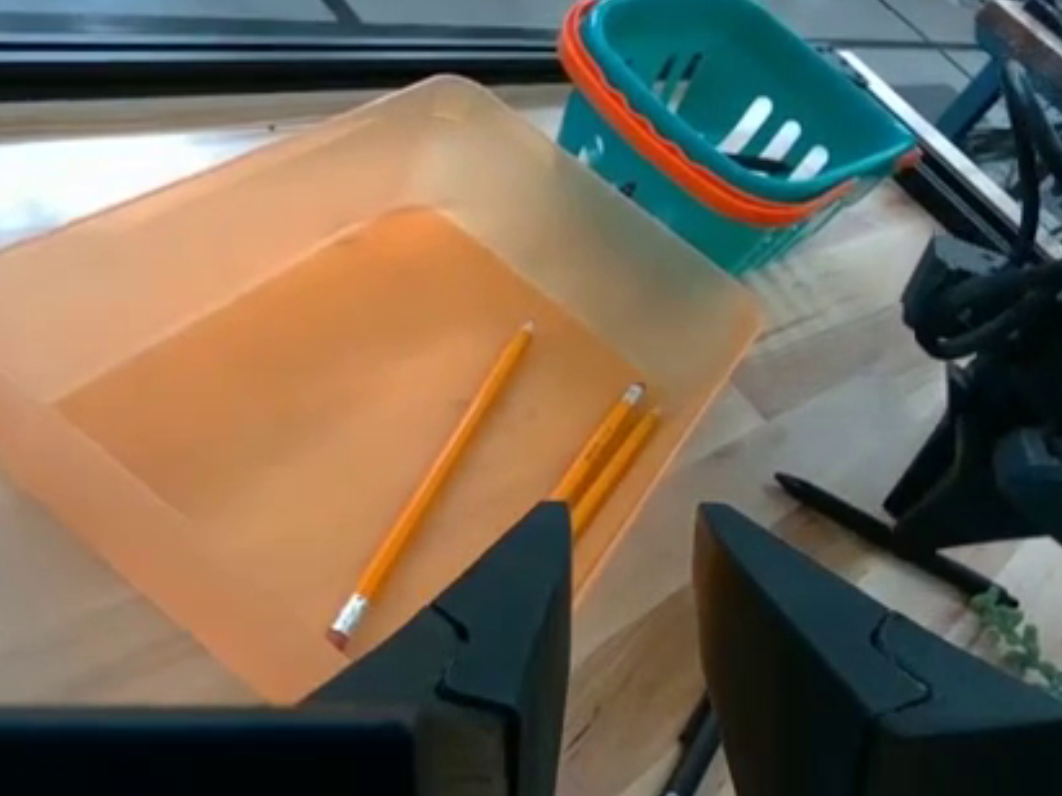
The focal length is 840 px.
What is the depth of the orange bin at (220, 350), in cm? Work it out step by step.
Actual span ~ 26.9 cm
Opposite edges: (58, 513), (702, 259)
Span in the image = sqrt((702 - 58)**2 + (513 - 259)**2) = 692 px
Distance = focal length * actual span / span in the image = 840 * 26.9 / 692 = 32.7 cm
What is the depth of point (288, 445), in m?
0.307
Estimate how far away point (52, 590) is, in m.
0.243
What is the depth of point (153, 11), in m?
1.875
